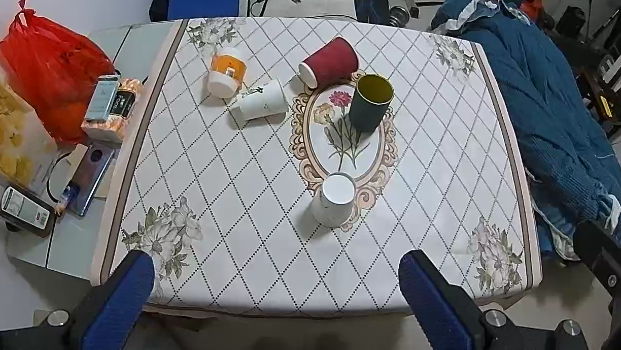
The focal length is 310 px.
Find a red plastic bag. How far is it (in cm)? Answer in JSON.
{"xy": [54, 65], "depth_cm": 50.9}
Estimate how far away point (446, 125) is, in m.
0.610
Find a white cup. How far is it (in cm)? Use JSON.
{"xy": [333, 203], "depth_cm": 44.8}
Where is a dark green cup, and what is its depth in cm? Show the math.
Location: (372, 97)
Endpoints: (352, 99), (388, 108)
Apparent span = √((388 - 352)² + (108 - 99)²) = 37 px
Actual span ≈ 6.5 cm
Distance = focal length · actual span / apparent span = 310 · 6.5 / 37 = 54.5 cm
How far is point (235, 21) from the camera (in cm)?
76.4
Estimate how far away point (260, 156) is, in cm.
58.2
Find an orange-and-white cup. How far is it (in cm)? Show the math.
Location: (228, 65)
Endpoints: (210, 69), (243, 76)
Apparent span = √((243 - 210)² + (76 - 69)²) = 34 px
Actual span ≈ 6.9 cm
Distance = focal length · actual span / apparent span = 310 · 6.9 / 34 = 62.9 cm
